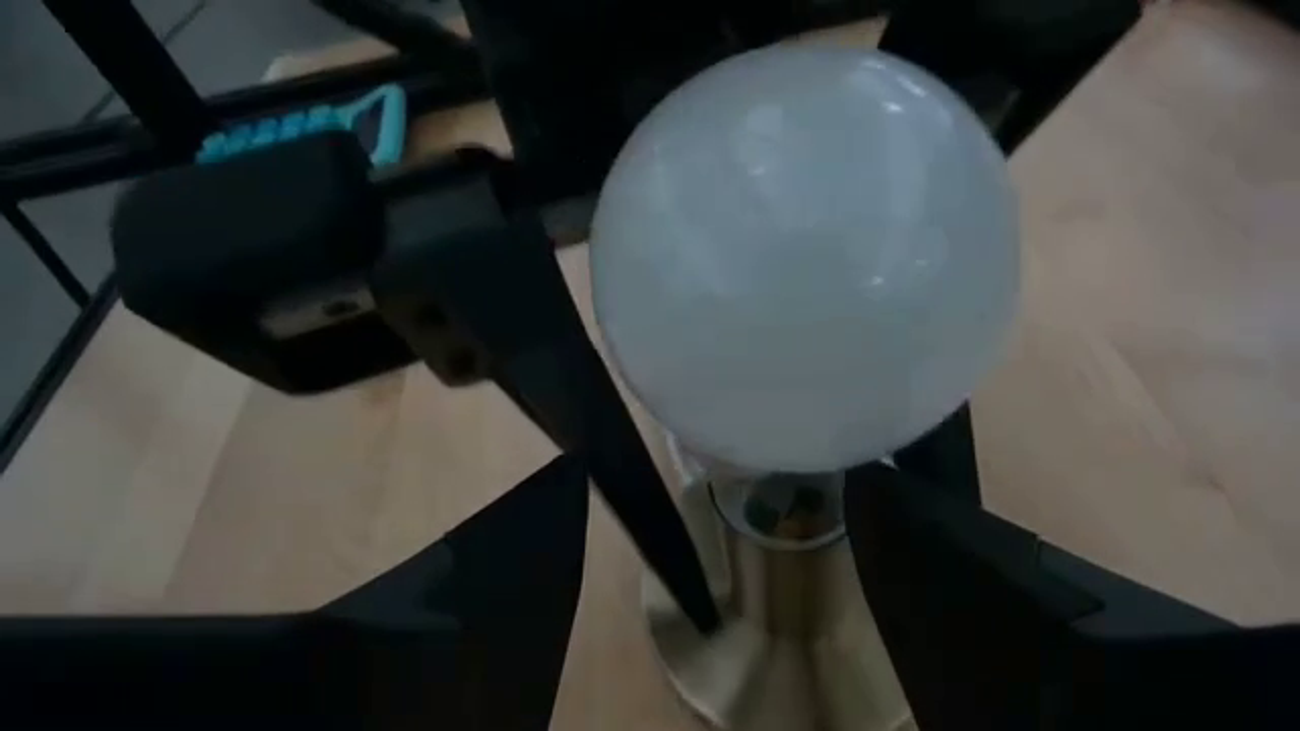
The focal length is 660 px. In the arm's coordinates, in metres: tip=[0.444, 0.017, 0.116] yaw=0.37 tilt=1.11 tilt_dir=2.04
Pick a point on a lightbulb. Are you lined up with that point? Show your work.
Lightbulb: pixel (805, 242)
Spot straight below the gripper: (762, 690)
Error right in the image ~ 0.015 m
Error up in the image ~ -0.003 m
Image right, in the arm's axes = (cos(yaw), sin(yaw)) = (cos(0.37), sin(0.37)) = (0.932, 0.362)
Image up, in the arm's axes = (-sin(yaw), cos(yaw)) = (-0.362, 0.932)
Move = error right * image right + error up * image up = 0.015 * (0.932, 0.362) + (-0.003) * (-0.362, 0.932) = (0.015, 0.003) m
New position = tip + move = (0.444, 0.017) + (0.015, 0.003) = (0.459, 0.020) m
Length of the move = sqrt(0.015**2 + 0.003**2) = 0.015 m
Lined up (within 0.02 m)? 0.015 < 0.02, so yes
